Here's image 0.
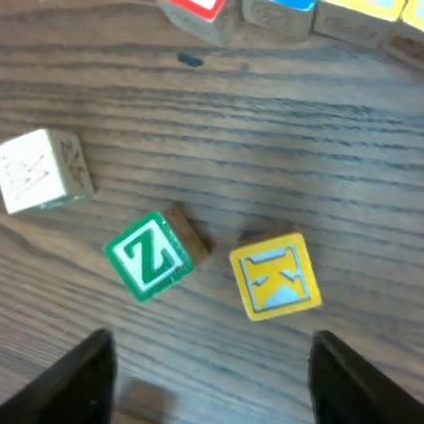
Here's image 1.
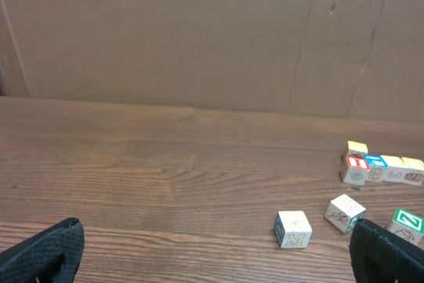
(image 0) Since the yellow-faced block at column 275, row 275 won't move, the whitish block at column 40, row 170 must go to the right in the image to meet it.
